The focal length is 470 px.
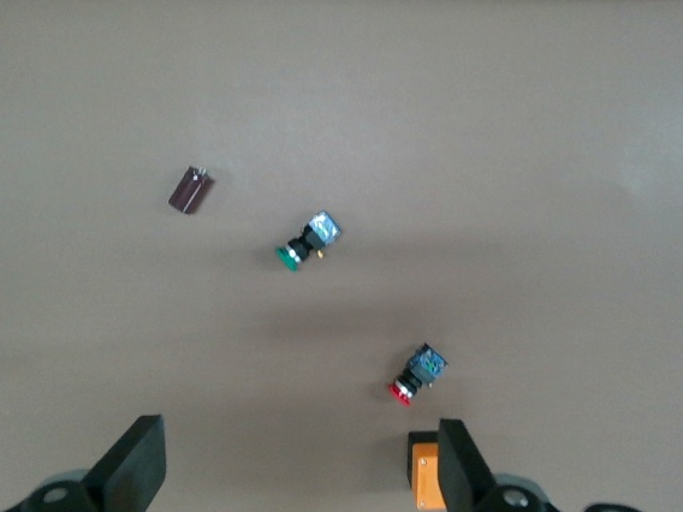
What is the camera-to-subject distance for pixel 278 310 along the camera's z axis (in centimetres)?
59.1

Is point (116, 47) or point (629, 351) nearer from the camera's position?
point (116, 47)

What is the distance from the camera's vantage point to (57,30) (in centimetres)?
52.7

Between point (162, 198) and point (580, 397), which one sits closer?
point (162, 198)

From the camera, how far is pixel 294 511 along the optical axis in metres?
0.635

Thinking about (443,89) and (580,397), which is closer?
(443,89)

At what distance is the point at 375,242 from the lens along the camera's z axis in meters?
0.585

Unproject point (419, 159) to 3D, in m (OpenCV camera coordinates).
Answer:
(0.095, -0.119, 0.573)

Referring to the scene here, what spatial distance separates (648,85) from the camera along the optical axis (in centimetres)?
57.6

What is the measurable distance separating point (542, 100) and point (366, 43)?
0.744ft

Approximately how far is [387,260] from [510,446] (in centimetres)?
31.5

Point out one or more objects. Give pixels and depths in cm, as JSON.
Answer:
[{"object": "orange box", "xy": [426, 476], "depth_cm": 57.2}, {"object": "green-capped button", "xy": [307, 240], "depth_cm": 55.7}, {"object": "red-capped button", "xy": [417, 371], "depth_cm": 58.6}]

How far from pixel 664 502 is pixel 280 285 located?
0.631 meters

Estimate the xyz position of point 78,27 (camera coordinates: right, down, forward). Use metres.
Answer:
(-0.302, -0.264, 0.528)

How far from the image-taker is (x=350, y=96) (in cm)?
55.7

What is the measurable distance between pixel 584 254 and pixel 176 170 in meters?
0.527

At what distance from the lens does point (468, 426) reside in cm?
63.1

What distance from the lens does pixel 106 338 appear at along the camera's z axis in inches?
22.99
